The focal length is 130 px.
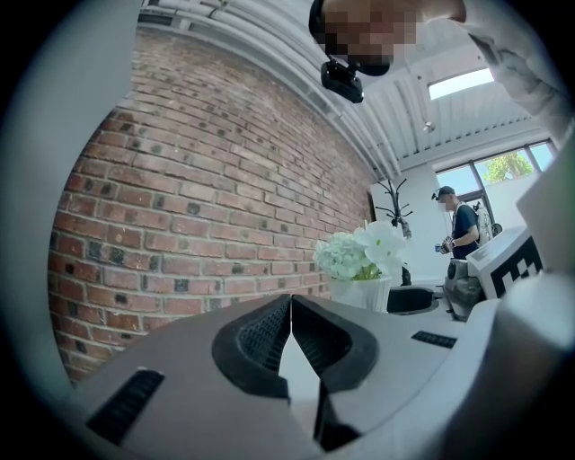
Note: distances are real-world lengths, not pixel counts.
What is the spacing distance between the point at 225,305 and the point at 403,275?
122.9cm

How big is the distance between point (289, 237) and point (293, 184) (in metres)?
0.282

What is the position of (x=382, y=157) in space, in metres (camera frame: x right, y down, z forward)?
(1.408, -1.078, 1.694)

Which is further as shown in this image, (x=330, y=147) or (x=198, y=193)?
(x=330, y=147)

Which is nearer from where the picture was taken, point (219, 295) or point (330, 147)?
point (219, 295)

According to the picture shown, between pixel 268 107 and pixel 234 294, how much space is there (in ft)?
3.314

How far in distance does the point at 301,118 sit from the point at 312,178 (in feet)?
1.879

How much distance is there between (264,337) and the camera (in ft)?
0.228

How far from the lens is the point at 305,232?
2.248ft

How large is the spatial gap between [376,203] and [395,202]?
379 mm

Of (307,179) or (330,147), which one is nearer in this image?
(307,179)

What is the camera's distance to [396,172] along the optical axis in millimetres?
2032

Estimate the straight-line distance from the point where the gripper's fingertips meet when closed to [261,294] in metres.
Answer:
0.423

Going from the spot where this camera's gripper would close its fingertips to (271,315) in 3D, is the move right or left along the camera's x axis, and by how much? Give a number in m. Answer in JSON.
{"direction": "left", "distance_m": 0.020}

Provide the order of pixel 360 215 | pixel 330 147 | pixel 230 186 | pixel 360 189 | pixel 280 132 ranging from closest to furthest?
pixel 230 186 < pixel 280 132 < pixel 330 147 < pixel 360 215 < pixel 360 189

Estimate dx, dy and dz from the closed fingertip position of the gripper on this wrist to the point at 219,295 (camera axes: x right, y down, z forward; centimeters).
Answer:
(-22.9, 15.8, 26.5)

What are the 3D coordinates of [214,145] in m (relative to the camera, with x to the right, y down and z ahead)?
(-0.290, -0.317, 0.436)

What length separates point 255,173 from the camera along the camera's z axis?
54.4 cm

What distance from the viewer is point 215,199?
420 mm

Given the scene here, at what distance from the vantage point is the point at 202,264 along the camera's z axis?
362 millimetres

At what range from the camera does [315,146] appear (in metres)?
0.930

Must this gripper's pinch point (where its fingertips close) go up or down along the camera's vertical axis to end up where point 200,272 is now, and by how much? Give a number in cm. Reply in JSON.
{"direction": "down", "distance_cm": 8.0}

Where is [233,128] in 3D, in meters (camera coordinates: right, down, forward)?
(-0.252, -0.449, 0.499)

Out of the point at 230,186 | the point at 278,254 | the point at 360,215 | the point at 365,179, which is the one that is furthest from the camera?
the point at 365,179

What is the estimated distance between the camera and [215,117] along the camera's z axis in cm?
44.4

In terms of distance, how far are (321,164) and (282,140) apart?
0.356 meters

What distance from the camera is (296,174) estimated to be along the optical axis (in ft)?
2.347
